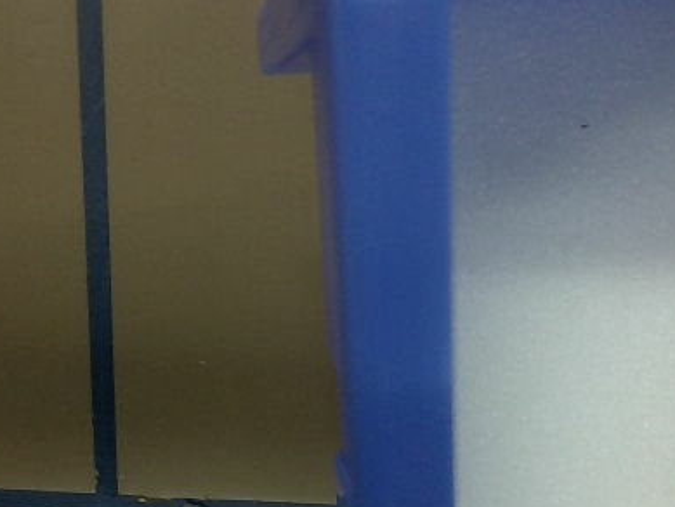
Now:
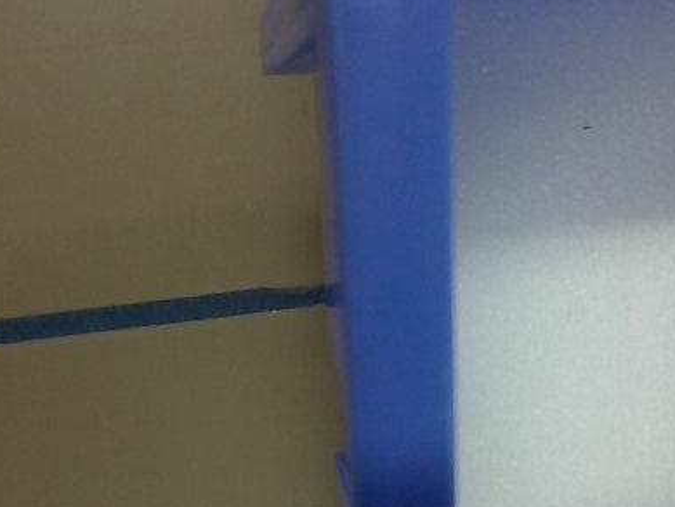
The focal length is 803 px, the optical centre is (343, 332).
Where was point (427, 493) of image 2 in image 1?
moved
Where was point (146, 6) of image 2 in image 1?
out of view
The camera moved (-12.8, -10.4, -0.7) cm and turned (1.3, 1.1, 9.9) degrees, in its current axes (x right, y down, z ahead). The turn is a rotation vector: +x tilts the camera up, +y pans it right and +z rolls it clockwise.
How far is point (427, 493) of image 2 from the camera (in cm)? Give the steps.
In image 1: it moved, so can't triangulate
Estimated depth ≈ 10.8 cm
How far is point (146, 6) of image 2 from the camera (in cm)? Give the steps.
In image 1: out of view, so can't triangulate
Estimated depth ≈ 29.6 cm
